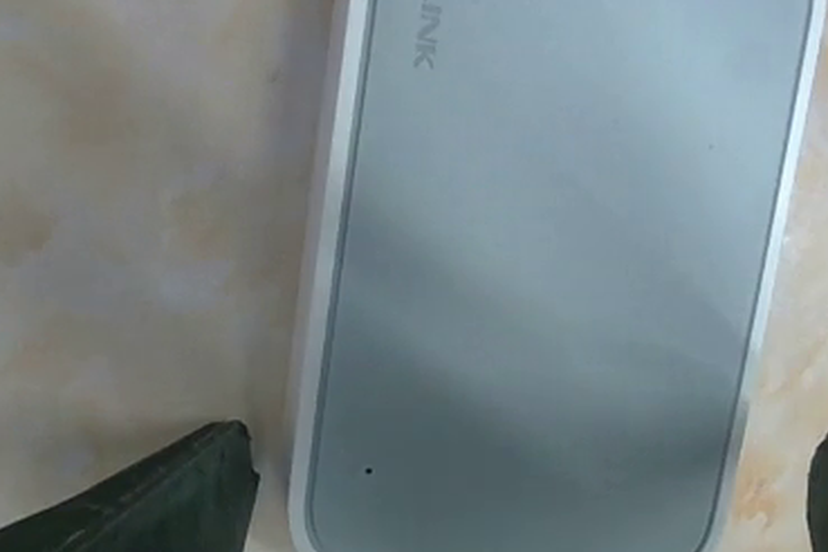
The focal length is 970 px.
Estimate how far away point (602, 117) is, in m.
0.137
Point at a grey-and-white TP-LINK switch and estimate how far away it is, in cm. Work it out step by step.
Location: (550, 221)
Edges: (314, 193), (777, 257)
Apparent span = √((777 - 314)² + (257 - 193)²) = 467 px
True span ≈ 7.0 cm
Distance from the camera = focal length · true span / apparent span = 970 · 7.0 / 467 = 14.5 cm
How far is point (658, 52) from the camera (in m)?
0.138
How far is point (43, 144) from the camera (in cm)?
13.7
